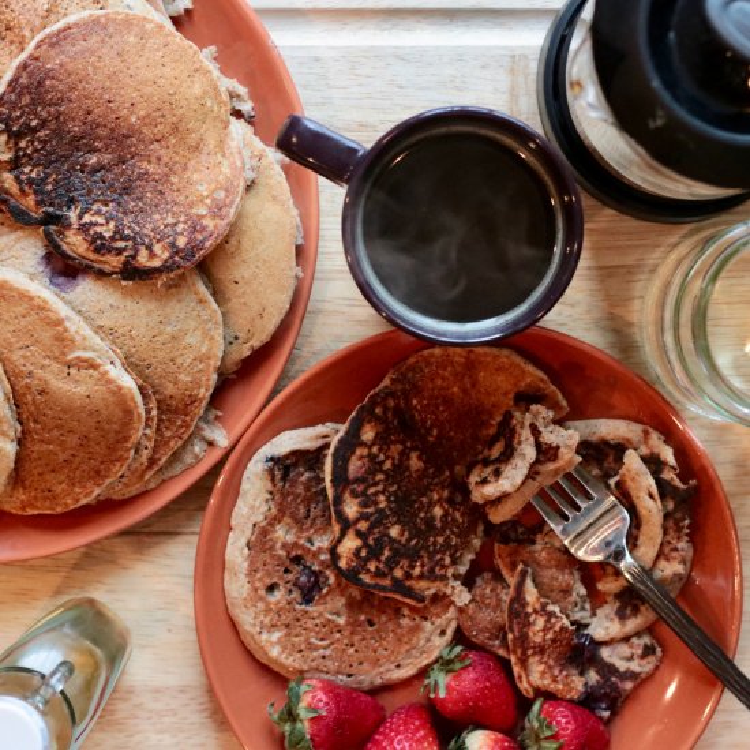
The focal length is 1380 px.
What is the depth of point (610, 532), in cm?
56.5
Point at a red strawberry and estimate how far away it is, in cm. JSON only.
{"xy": [472, 689], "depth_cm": 56.2}
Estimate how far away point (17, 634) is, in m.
0.597
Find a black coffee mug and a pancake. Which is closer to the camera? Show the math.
Black coffee mug: at (452, 218), depth ≈ 52.2 cm
Pancake: at (308, 582), depth ≈ 58.4 cm
Compare the depths: 52.2 < 58.4
Closer to the camera: black coffee mug
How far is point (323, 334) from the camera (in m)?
0.596
